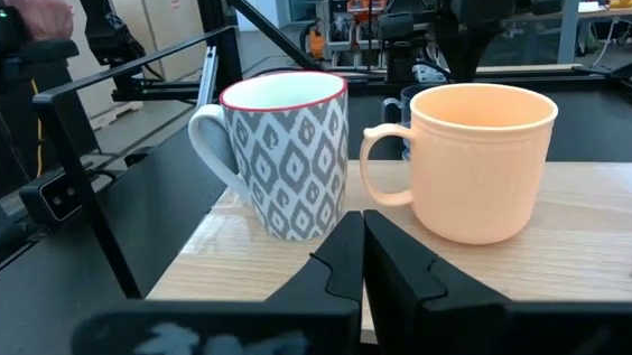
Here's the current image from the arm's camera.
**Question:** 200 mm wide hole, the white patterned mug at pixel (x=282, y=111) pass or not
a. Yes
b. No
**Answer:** a.

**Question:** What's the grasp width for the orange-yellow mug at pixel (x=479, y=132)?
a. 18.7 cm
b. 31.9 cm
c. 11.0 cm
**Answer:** c.

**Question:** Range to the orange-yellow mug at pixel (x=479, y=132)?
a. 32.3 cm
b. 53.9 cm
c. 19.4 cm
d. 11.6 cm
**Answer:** c.

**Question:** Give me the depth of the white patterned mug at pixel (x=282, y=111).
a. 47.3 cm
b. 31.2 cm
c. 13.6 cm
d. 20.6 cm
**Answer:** d.

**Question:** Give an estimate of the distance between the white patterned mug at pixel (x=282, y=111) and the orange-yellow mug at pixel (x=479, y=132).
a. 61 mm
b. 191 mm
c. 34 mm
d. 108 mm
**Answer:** d.

